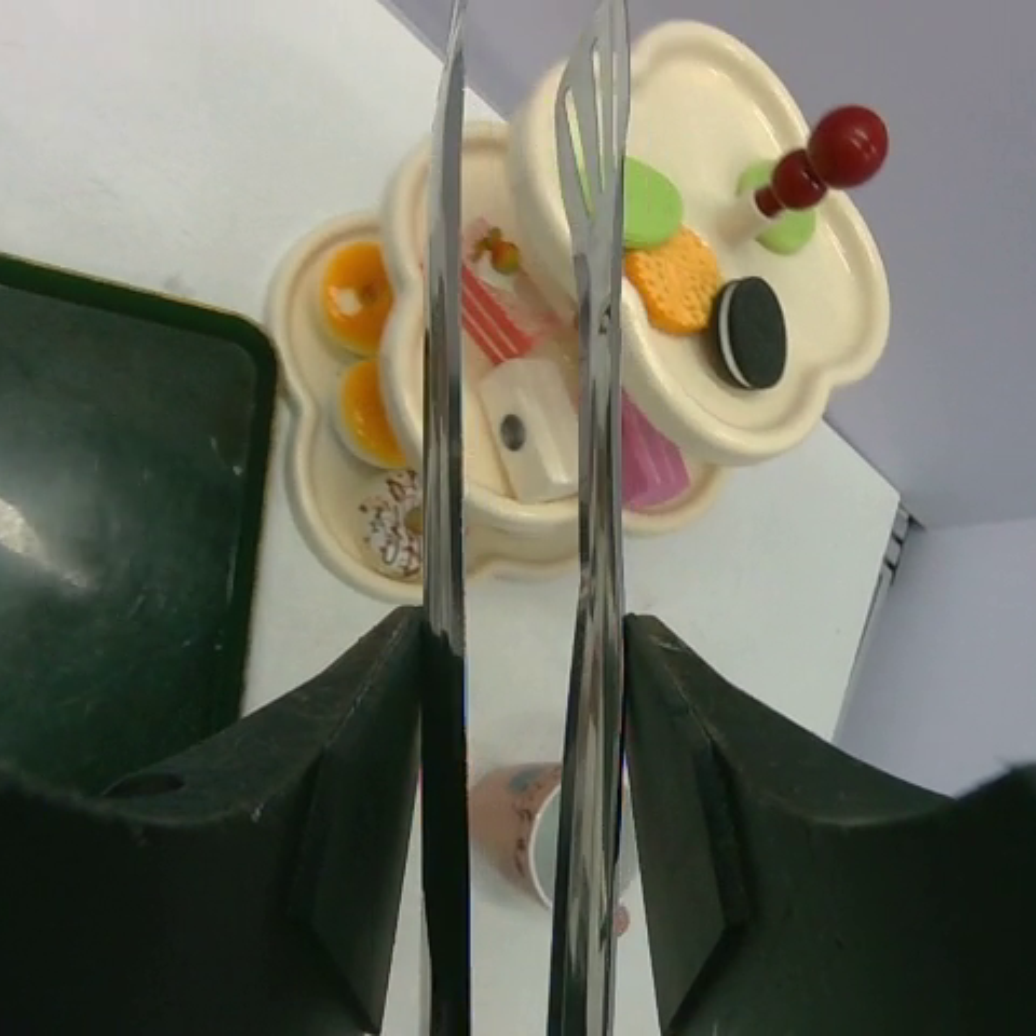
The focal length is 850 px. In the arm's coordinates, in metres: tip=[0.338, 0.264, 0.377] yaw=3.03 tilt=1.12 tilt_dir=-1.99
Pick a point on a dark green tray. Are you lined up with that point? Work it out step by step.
Dark green tray: at (65, 443)
Spot straight below the gripper: (166, 641)
Gap right in the image: about -0.057 m
Gap up in the image: about 0.101 m
Image right, in the arm's axes = (cos(yaw), sin(yaw)) = (cos(3.03), sin(3.03)) = (-0.994, 0.111)
Image up, in the arm's axes = (-sin(yaw), cos(yaw)) = (-0.111, -0.994)
Move = gap right * image right + gap up * image up = -0.057 * (-0.994, 0.111) + 0.101 * (-0.111, -0.994) = (0.045, -0.107) m
Target = tip + move = (0.338, 0.264) + (0.045, -0.107) = (0.383, 0.157) m
Length of the move = sqrt(0.045^2 + (-0.107)^2) = 0.116 m
Lined up (within 0.02 m)? 0.116 >= 0.02, so no
